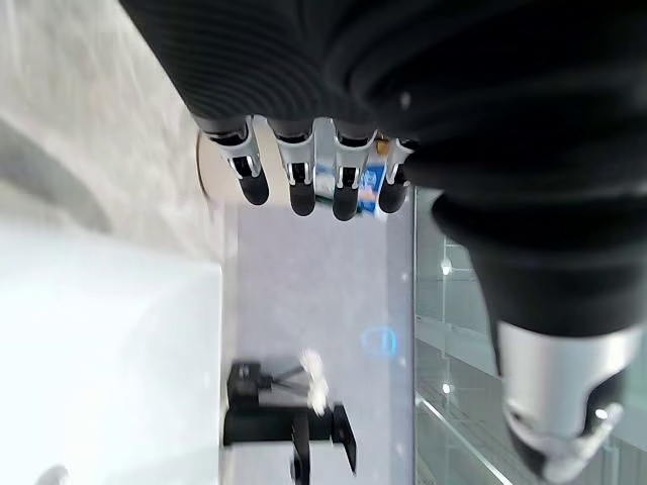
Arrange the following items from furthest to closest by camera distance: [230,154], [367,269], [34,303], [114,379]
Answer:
[367,269] > [114,379] > [34,303] > [230,154]

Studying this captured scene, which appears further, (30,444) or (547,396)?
(30,444)

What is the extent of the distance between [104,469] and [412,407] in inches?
17.04

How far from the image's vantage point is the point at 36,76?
138 mm

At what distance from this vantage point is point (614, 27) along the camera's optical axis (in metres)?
0.039

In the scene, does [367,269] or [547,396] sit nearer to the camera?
[547,396]

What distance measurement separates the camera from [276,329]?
512 mm

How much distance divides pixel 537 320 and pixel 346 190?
11.5 cm

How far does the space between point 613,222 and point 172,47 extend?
0.087 meters

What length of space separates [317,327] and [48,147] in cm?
42.1

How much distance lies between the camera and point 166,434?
0.375 meters

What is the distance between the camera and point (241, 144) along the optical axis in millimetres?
126

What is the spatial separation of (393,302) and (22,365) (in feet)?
1.496

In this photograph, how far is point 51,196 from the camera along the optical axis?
0.532 feet

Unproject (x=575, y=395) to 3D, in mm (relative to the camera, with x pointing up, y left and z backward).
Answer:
(-33, -60, -77)

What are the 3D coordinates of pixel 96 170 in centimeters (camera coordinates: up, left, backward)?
(5.4, 13.8, -18.9)

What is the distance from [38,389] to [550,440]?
1.138ft

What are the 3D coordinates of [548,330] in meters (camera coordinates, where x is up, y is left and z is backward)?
(-0.015, -0.047, -0.069)

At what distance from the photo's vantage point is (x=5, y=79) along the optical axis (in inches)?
4.92

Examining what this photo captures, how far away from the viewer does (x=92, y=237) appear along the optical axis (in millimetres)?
199

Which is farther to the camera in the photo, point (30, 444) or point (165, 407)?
point (165, 407)

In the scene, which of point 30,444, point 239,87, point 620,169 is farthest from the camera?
point 30,444

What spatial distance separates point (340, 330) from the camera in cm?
52.6
